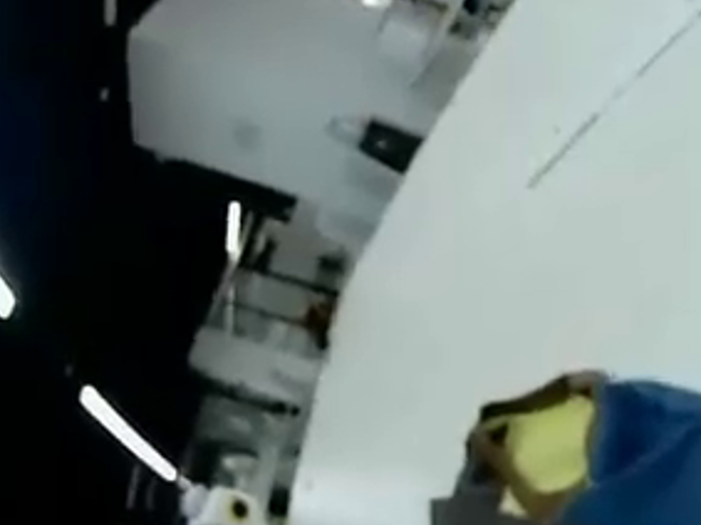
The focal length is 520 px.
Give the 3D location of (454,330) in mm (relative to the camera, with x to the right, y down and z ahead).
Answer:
(120, 79, 600)

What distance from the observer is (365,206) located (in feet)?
11.73

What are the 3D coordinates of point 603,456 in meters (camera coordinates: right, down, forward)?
(0.121, 0.095, 0.222)

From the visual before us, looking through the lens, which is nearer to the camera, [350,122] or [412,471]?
[412,471]

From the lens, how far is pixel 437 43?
8.301 feet

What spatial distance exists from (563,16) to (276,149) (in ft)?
9.87

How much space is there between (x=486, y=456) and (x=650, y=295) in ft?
0.54

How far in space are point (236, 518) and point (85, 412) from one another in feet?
15.95

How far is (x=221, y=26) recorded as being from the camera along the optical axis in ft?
10.11

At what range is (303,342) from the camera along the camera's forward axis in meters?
5.84

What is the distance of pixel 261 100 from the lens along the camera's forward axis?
316.9cm

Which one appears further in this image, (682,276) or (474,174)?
(474,174)

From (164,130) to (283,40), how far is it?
111.3 centimetres

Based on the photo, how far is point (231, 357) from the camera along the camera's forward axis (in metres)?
5.67

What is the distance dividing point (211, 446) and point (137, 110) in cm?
384.6

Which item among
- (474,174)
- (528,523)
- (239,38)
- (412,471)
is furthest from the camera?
(239,38)

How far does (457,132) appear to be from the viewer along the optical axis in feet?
3.30

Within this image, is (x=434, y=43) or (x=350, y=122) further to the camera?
(x=350, y=122)

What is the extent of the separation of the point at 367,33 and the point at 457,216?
2.83m

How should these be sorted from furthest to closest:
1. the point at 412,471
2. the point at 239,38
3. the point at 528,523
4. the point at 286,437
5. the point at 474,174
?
the point at 286,437, the point at 239,38, the point at 474,174, the point at 412,471, the point at 528,523

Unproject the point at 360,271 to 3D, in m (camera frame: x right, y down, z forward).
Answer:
(0.034, 0.030, 1.859)

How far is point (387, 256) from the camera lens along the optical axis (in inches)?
52.24

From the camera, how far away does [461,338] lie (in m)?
0.56
